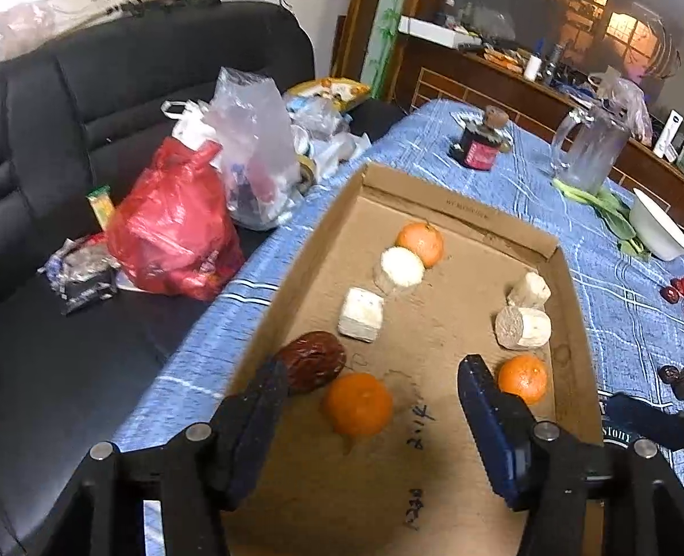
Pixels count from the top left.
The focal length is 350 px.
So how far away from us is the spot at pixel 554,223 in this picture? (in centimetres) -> Approximately 38.8 cm.
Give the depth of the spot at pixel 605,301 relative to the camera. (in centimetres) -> Looks like 30.3 cm.
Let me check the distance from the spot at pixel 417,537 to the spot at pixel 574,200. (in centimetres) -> They're about 51.9 cm apart.
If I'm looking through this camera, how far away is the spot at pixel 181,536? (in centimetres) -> The depth is 4.5 cm.
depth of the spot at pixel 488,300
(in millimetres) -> The spot at pixel 488,300 sits about 265 mm away.
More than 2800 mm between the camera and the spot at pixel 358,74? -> nope
